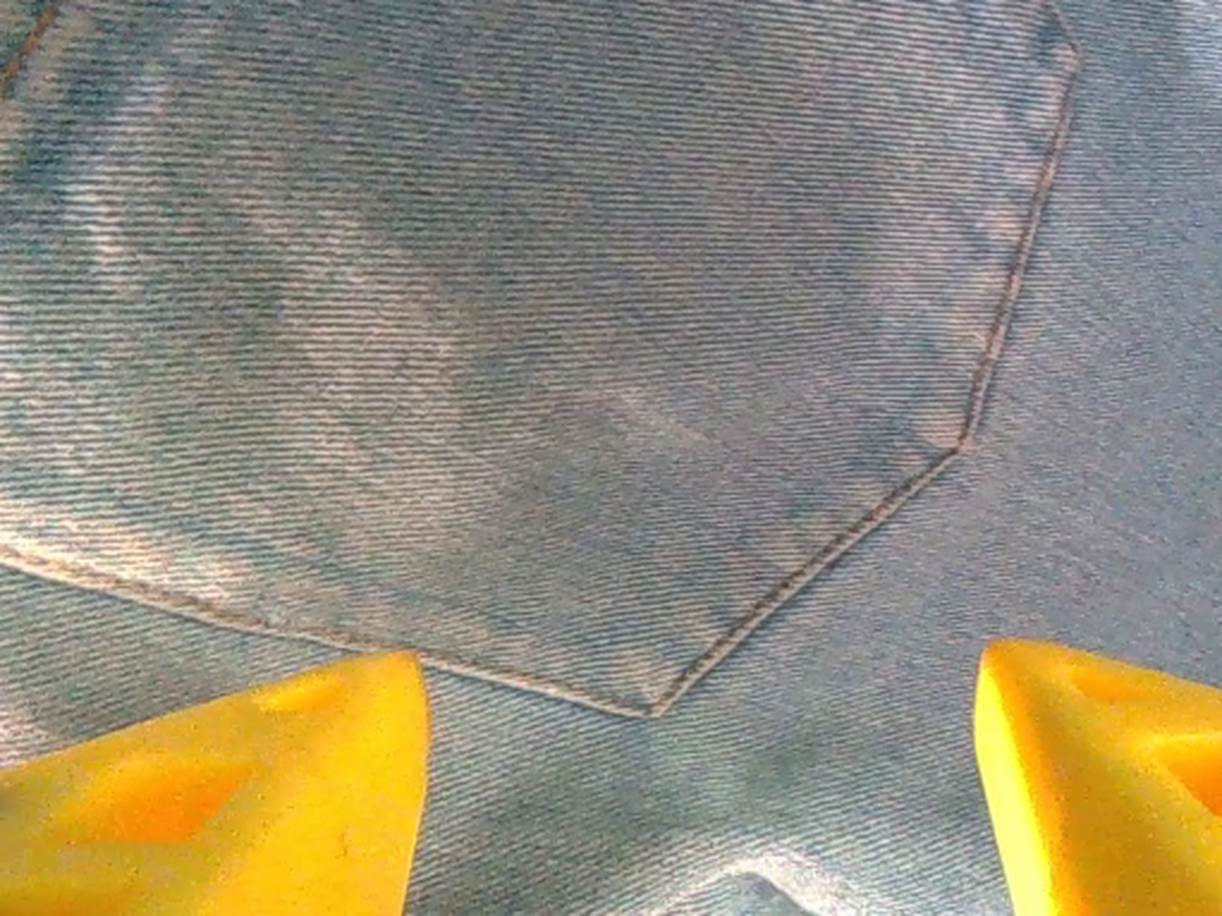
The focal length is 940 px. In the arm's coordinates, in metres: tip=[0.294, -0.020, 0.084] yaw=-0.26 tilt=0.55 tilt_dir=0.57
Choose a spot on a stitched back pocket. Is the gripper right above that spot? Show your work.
Stitched back pocket: at (527, 247)
Going straight down, the gripper lands at: (535, 536)
Offset right in the image ~ 0.000 m
Offset up in the image ~ 0.049 m
Image right, in the arm's axes = (cos(yaw), sin(yaw)) = (cos(-0.26), sin(-0.26)) = (0.966, -0.257)
Image up, in the arm's axes = (-sin(yaw), cos(yaw)) = (0.257, 0.966)
Move = offset right * image right + offset up * image up = 0.000 * (0.966, -0.257) + 0.049 * (0.257, 0.966) = (0.013, 0.047) m
Goal = tip + move = (0.294, -0.020) + (0.013, 0.047) = (0.307, 0.027) m
Distance to move = sqrt(0.013**2 + 0.047**2) = 0.049 m
Lined up (within 0.02 m)? 0.049 >= 0.02, so no
